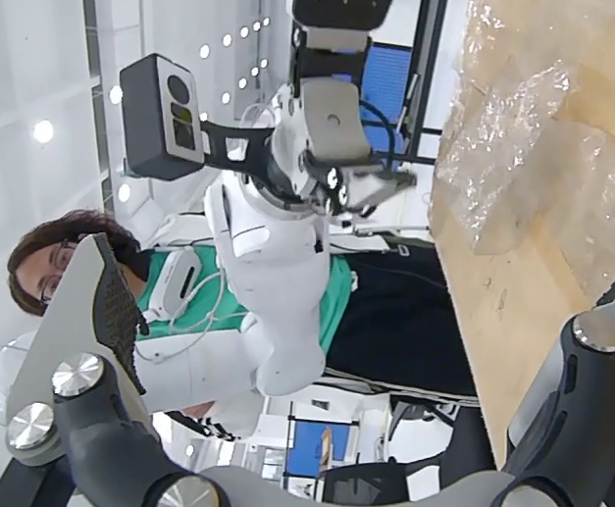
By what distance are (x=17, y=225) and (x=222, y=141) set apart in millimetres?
4706

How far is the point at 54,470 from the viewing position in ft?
0.287

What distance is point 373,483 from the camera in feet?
5.458

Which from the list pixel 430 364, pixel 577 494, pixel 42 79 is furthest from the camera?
pixel 42 79

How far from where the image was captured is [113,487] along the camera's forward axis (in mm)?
71

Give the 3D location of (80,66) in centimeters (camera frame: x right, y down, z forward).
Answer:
(-214.8, -172.8, 451.2)

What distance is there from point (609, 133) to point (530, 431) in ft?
0.350

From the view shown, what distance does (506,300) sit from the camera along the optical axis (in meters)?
0.206

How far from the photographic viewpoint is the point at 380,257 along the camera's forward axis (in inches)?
53.59

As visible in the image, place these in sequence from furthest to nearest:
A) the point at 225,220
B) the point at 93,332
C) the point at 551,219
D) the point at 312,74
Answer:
the point at 225,220 → the point at 312,74 → the point at 551,219 → the point at 93,332

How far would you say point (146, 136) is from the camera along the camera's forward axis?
0.882 ft

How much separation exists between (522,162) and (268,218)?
0.244 m

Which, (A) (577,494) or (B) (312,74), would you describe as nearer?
(A) (577,494)

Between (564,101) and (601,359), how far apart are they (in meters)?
0.125

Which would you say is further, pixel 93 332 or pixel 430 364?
pixel 430 364

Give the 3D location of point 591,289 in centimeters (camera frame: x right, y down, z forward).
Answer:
(8.9, 1.3, 14.1)

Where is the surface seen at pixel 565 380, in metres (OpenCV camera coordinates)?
(0.041, 0.021, 0.073)

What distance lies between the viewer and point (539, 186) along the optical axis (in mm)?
179

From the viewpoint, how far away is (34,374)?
95 mm

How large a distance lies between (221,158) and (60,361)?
254 mm

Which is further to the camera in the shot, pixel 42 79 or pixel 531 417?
pixel 42 79

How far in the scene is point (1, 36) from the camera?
12.386 feet

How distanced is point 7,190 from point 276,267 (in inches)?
176.86
